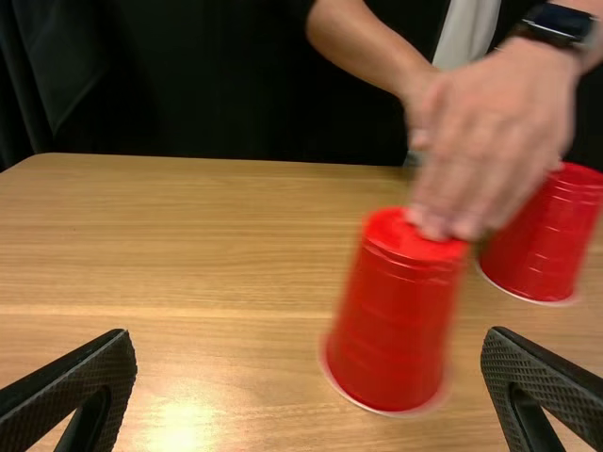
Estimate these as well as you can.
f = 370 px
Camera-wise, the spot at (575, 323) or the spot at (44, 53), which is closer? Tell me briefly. Going with the spot at (575, 323).
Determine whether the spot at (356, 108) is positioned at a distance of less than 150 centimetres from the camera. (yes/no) Yes.
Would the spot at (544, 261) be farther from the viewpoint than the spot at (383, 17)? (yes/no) No.
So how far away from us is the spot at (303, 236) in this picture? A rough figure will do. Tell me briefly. That's 42 centimetres.
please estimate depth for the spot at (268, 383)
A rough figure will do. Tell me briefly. I'd estimate 25 centimetres.
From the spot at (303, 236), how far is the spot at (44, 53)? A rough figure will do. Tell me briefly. approx 52 centimetres
